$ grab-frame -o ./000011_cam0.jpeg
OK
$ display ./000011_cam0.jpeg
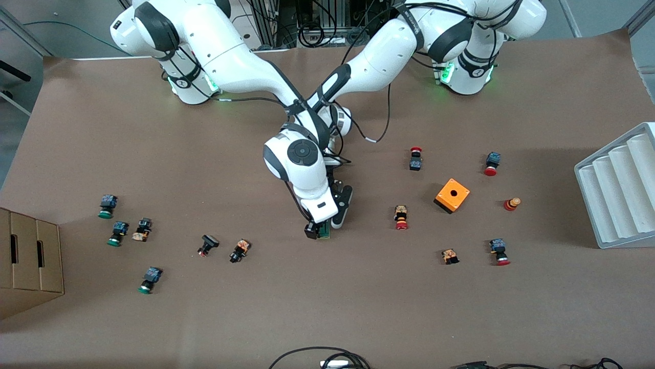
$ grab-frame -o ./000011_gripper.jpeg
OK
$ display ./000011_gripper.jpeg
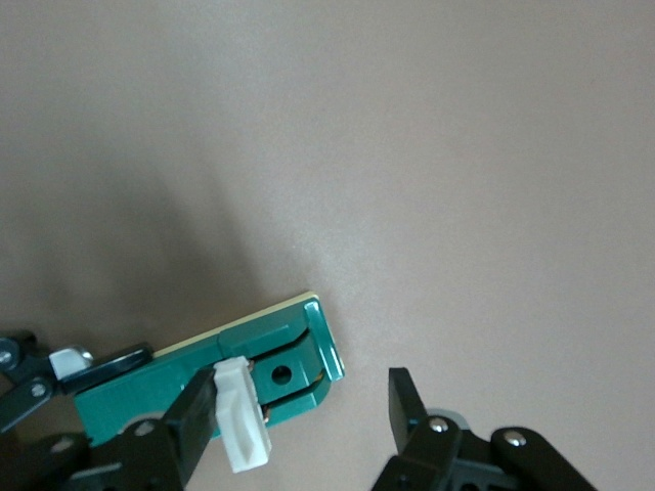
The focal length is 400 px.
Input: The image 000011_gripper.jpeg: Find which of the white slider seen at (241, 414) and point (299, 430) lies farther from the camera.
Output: point (299, 430)
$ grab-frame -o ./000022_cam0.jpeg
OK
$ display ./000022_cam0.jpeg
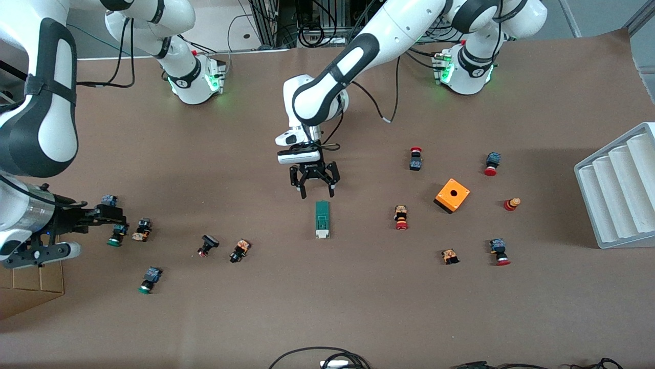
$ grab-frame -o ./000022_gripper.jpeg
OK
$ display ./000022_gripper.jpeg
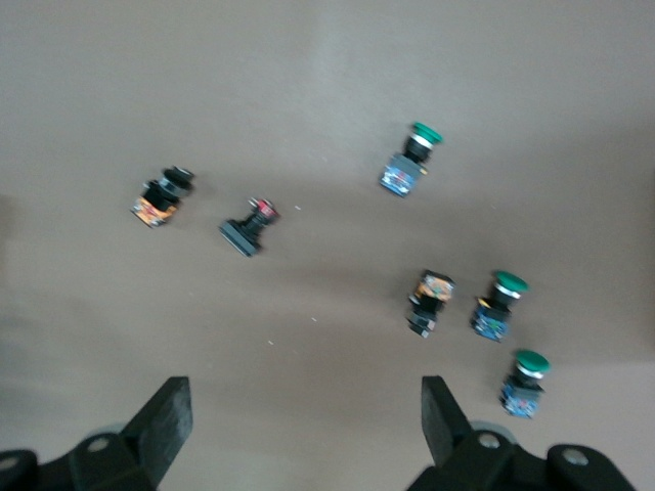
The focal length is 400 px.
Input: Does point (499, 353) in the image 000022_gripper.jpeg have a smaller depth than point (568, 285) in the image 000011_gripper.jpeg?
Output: no
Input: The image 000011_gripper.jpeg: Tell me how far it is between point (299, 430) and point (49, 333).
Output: approx. 14 cm
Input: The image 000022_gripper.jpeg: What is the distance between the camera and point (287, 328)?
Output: approx. 52 cm
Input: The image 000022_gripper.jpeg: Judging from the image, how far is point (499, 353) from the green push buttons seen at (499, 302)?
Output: approx. 8 cm
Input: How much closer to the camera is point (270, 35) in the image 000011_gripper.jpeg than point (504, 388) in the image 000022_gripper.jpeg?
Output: 29 cm
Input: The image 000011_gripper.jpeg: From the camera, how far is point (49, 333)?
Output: approx. 20 cm
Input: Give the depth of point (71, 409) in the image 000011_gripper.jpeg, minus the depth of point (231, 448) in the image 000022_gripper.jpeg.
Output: -37 cm
